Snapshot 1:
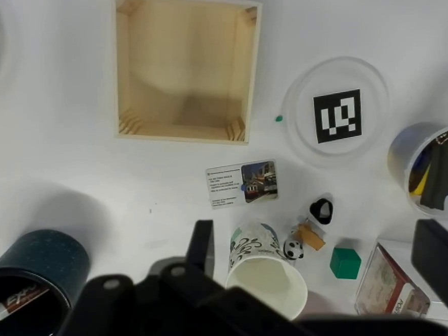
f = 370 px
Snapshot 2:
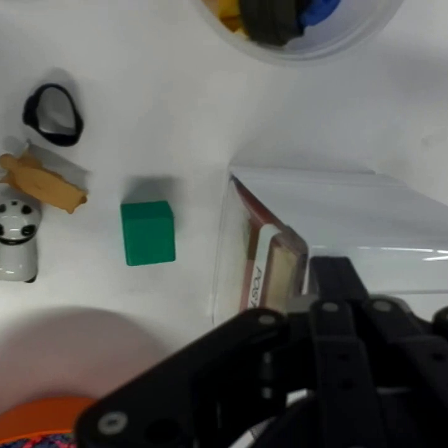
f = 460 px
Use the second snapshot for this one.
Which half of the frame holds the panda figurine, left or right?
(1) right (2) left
2
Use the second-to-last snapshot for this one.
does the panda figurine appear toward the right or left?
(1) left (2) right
2
